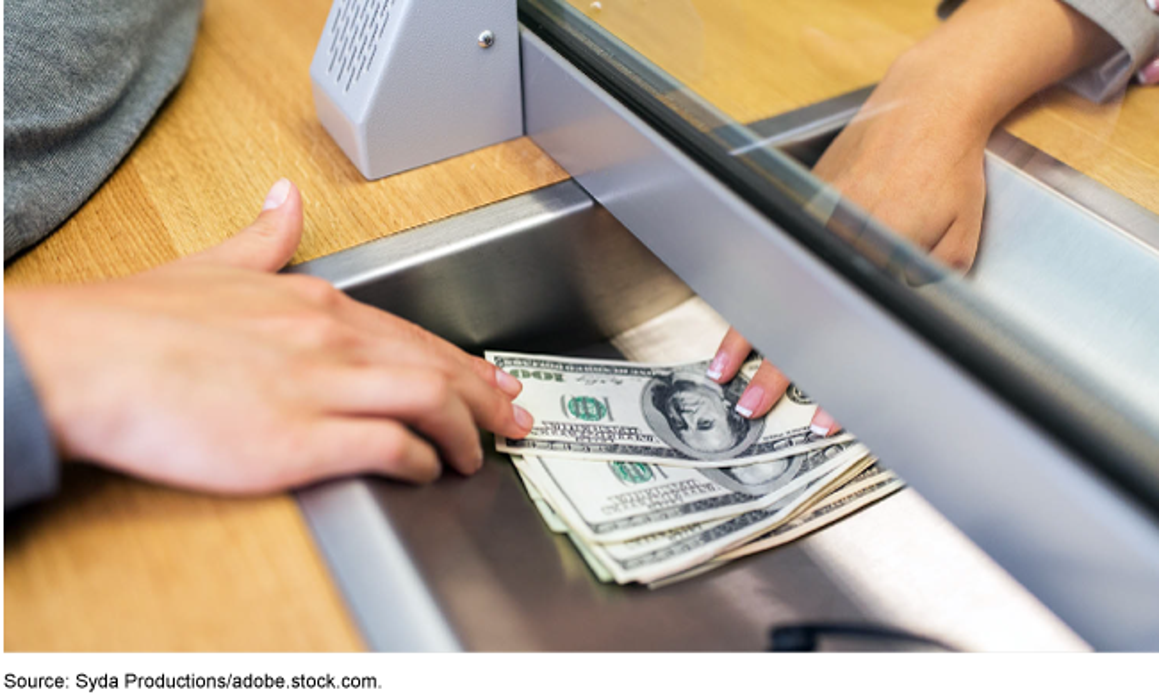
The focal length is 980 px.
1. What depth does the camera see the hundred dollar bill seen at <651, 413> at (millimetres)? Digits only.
395
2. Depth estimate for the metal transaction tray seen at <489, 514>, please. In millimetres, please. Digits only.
333
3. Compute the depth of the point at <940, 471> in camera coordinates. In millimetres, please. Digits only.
282
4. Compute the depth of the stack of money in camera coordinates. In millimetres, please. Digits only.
374
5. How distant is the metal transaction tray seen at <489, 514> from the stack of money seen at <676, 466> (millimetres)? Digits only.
80
